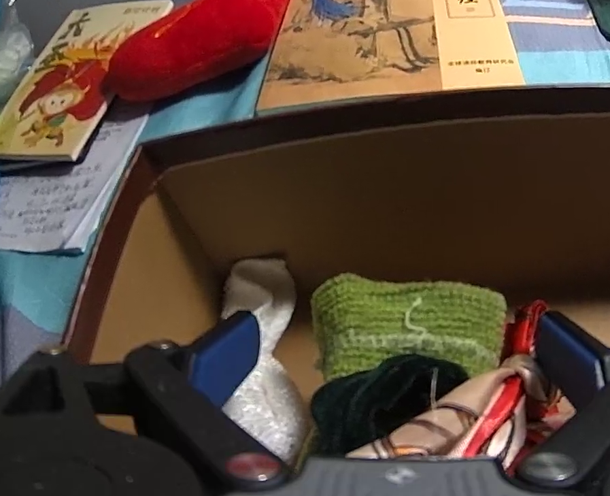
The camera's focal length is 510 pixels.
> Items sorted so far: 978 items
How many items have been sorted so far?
978 items
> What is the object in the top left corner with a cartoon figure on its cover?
A book
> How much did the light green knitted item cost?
The photo can't show what it cost, so I can't tell.
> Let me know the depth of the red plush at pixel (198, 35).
~351 mm.
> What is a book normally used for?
A book is normally used for reading.
